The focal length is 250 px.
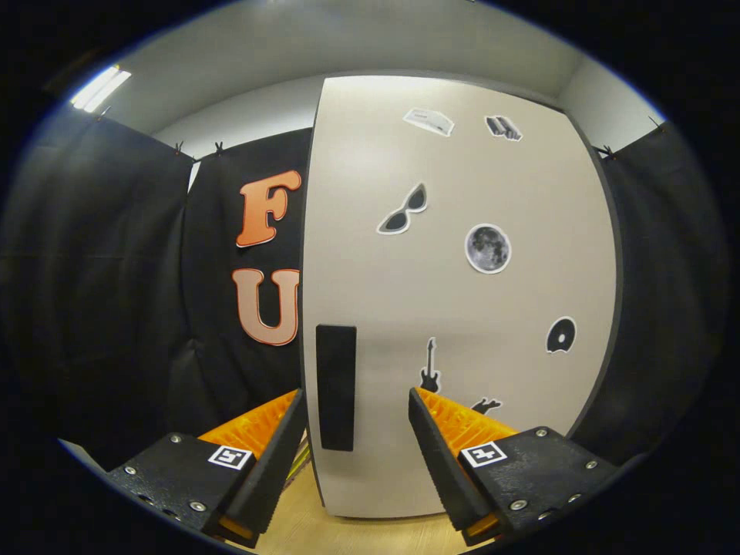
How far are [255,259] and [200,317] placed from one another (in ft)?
1.151

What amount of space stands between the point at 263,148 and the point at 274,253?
1.857 ft

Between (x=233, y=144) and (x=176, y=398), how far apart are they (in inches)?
52.60

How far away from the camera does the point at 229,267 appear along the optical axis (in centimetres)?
78.7

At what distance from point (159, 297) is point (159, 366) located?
0.296 meters

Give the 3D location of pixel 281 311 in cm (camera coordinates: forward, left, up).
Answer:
(71.9, 26.4, -11.7)

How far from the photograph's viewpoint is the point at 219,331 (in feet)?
2.525

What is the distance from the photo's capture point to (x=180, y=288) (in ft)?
2.593

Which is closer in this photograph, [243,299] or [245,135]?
[243,299]

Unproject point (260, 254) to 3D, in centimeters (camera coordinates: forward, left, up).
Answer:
(75.9, 35.0, 8.7)

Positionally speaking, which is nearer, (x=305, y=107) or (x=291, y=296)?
(x=291, y=296)

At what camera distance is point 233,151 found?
905 mm

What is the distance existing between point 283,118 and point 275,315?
1.075 meters

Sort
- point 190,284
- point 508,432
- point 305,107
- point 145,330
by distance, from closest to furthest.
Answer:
point 508,432, point 145,330, point 190,284, point 305,107

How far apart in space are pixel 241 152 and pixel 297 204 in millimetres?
525

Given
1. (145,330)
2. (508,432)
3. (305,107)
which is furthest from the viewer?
(305,107)

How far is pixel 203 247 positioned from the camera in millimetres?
823

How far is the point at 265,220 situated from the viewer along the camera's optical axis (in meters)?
0.774

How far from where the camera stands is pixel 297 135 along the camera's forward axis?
32.66 inches

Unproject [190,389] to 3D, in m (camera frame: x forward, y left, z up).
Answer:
(0.686, 0.675, -0.480)

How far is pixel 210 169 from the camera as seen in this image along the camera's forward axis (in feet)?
2.976

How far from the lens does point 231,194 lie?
2.761 feet

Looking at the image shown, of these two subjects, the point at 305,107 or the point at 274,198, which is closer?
the point at 274,198
